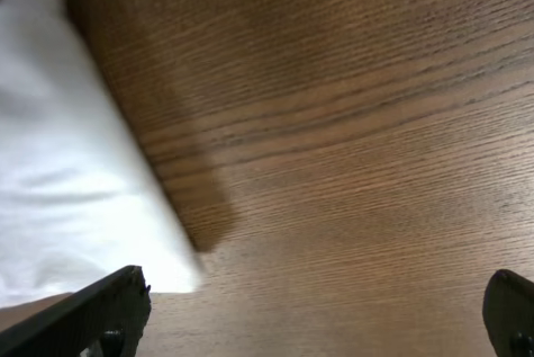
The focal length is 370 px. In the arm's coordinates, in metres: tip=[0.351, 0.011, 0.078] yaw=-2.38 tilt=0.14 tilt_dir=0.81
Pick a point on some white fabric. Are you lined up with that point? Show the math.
White fabric: pixel (68, 216)
Spot straight below the gripper: (343, 149)
Gap right in the image: about -0.163 m
Gap up in the image: about -0.056 m
Image right, in the arm's axes = (cos(yaw), sin(yaw)) = (cos(-2.38), sin(-2.38)) = (-0.724, -0.690)
Image up, in the arm's axes = (-sin(yaw), cos(yaw)) = (0.690, -0.724)
Move = gap right * image right + gap up * image up = -0.163 * (-0.724, -0.690) + (-0.056) * (0.690, -0.724) = (0.079, 0.153) m
Goal = tip + move = (0.351, 0.011) + (0.079, 0.153) = (0.430, 0.164) m
Distance to move = sqrt(0.079^2 + 0.153^2) = 0.172 m
Lined up (within 0.02 m)? 0.172 >= 0.02, so no
